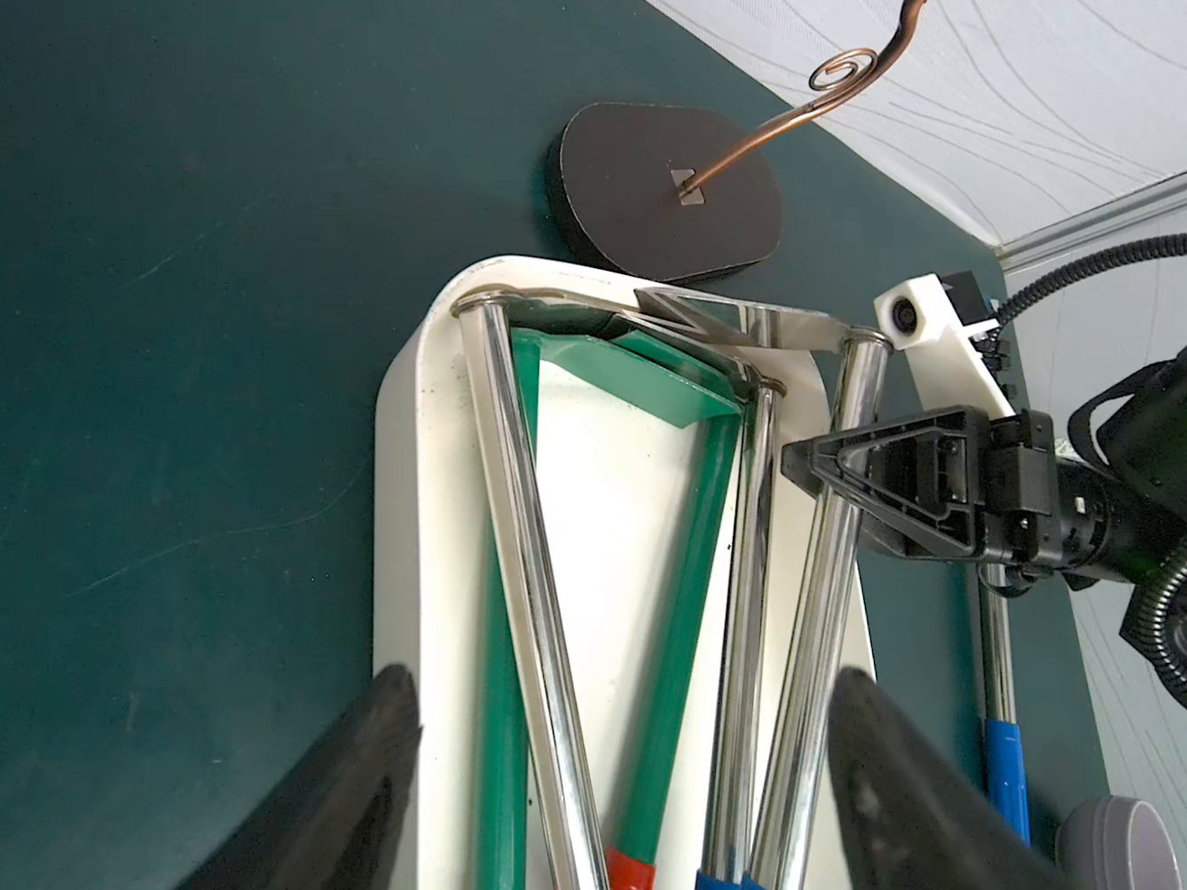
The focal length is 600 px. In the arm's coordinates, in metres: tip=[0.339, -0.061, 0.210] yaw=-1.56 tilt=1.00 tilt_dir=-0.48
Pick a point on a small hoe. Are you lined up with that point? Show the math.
Small hoe: pixel (813, 607)
Where the gripper would land if it went straight down: (337, 647)
Gap right in the picture ≈ 0.167 m
Gap up in the picture ≈ 0.014 m
Picture right, in the arm's axes = (cos(yaw), sin(yaw)) = (cos(-1.56), sin(-1.56)) = (0.011, -1.000)
Picture up, in the arm's axes = (-sin(yaw), cos(yaw)) = (1.000, 0.011)
Move = gap right × picture right + gap up × picture up = 0.167 × (0.011, -1.000) + 0.014 × (1.000, 0.011) = (0.016, -0.167) m
Target = tip + move = (0.339, -0.061) + (0.016, -0.167) = (0.355, -0.228) m
Distance to move = √(0.016² + (-0.167)²) = 0.168 m
Lined up (within 0.02 m)? 0.168 ≥ 0.02, so no
